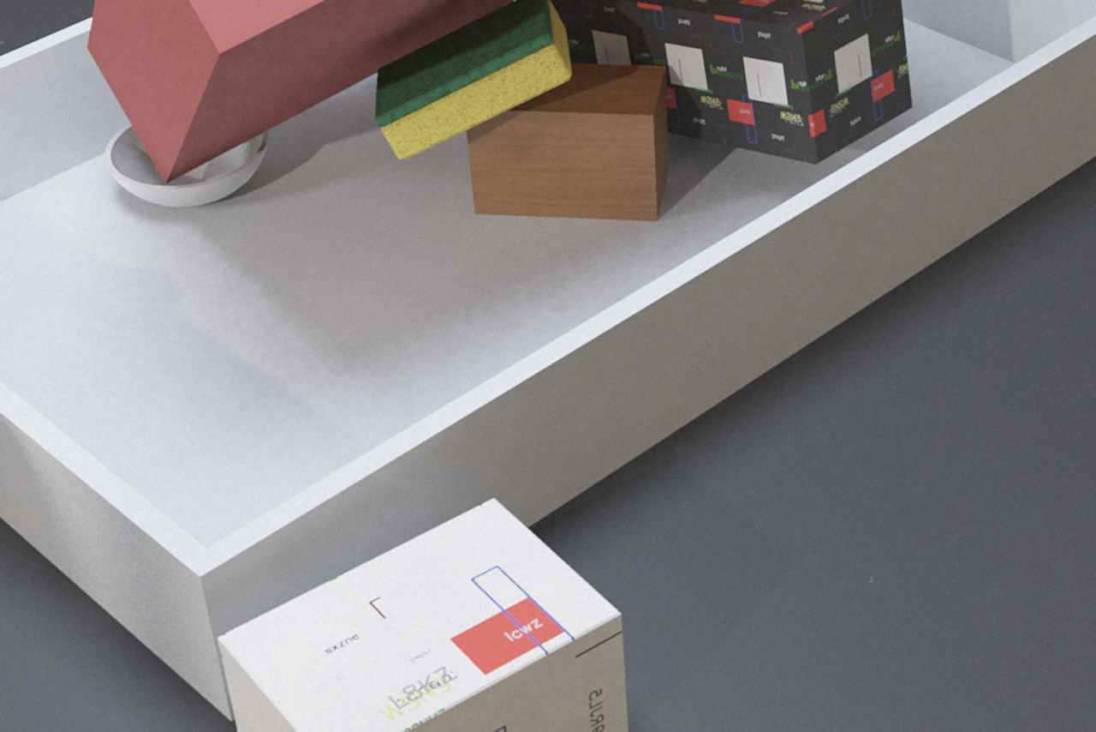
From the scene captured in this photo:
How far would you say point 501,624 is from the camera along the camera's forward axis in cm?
75.5

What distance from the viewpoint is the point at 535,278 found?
3.375 feet

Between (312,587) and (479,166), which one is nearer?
(312,587)

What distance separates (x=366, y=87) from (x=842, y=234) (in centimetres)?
34.1

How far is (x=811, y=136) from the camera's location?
1.016m

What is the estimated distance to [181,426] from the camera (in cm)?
95.4

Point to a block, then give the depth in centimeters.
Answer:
(577, 148), 104.3 centimeters

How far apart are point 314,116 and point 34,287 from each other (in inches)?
7.75

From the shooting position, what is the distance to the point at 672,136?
1.125 m

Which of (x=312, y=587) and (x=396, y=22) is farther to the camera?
(x=396, y=22)

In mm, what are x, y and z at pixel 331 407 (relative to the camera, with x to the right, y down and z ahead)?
(-97, 19, 958)

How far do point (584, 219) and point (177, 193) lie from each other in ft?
0.672

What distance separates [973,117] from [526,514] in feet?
0.965

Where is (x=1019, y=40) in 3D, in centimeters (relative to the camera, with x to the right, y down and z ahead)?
(25.5, -17.6, 115.3)

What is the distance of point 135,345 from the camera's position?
3.300 feet

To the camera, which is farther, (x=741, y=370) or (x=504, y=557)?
(x=741, y=370)

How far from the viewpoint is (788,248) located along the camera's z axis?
0.934 metres

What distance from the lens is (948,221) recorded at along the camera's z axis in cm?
101.7
